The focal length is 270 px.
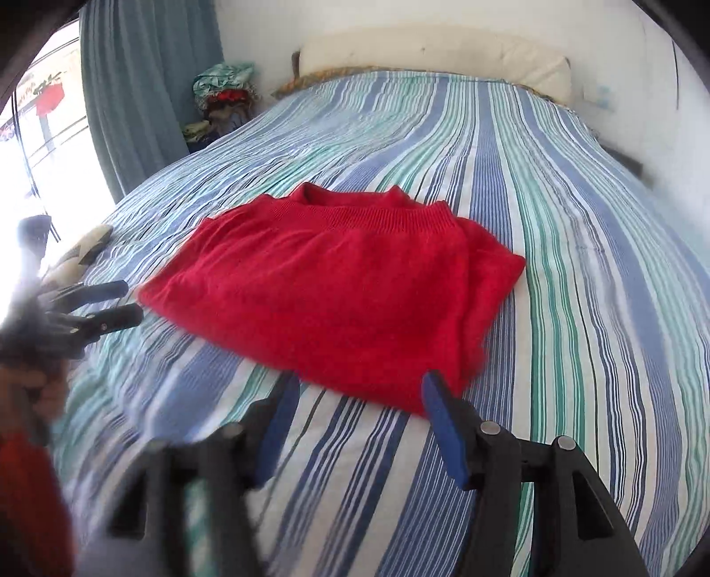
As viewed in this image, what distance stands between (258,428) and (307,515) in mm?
89

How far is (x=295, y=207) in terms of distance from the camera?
0.34 m

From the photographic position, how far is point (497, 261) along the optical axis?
0.23 metres

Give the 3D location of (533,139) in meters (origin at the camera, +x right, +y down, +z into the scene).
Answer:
(0.536, -0.512, 0.591)

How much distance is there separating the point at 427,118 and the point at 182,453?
3.573 ft

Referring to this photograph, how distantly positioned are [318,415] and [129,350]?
0.736 ft

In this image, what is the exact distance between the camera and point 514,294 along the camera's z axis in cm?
20.8

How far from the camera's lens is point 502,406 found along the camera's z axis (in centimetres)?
14.9

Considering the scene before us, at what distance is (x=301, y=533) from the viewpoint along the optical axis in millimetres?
110

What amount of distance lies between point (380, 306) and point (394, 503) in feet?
0.44

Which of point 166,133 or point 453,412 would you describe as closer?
point 453,412

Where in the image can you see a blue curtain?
(137, 75)

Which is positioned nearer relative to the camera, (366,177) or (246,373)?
(246,373)

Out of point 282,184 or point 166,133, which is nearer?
point 282,184

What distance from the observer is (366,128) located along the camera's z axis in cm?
74.9

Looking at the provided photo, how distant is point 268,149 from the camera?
2.211 ft

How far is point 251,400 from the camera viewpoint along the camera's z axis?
0.17 meters

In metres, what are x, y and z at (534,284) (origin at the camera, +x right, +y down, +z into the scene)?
(0.162, -0.021, 0.214)
